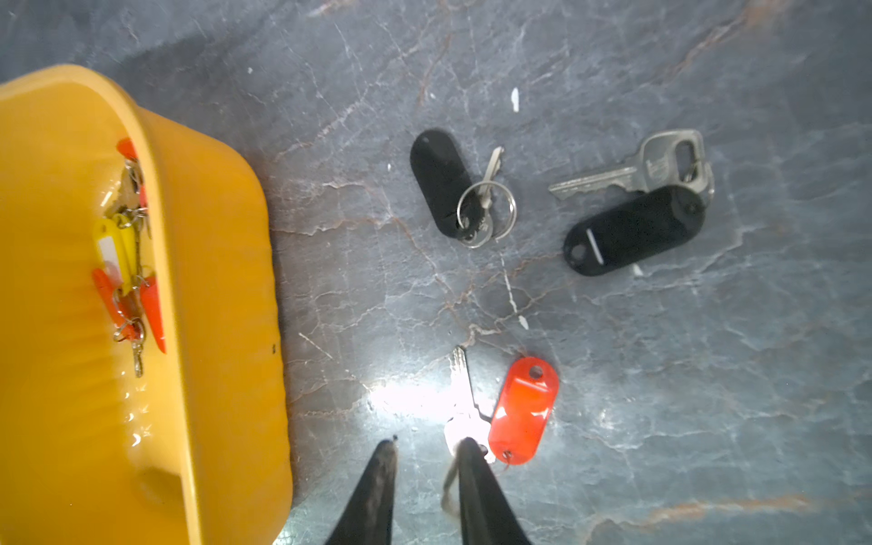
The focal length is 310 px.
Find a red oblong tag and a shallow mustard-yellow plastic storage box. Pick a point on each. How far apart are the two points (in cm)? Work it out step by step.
Red oblong tag: pixel (528, 396), depth ~ 13.7 cm
Shallow mustard-yellow plastic storage box: pixel (156, 458), depth ~ 22.0 cm
Difference across the image ~ 25.2 cm
Depth difference = 22.0 - 13.7 = 8.3 cm
Total distance = sqrt(difference across the image**2 + depth difference**2) = sqrt(25.2**2 + 8.3**2) = 26.5 cm
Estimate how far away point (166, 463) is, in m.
0.218
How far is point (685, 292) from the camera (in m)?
0.119
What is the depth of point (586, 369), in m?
0.132
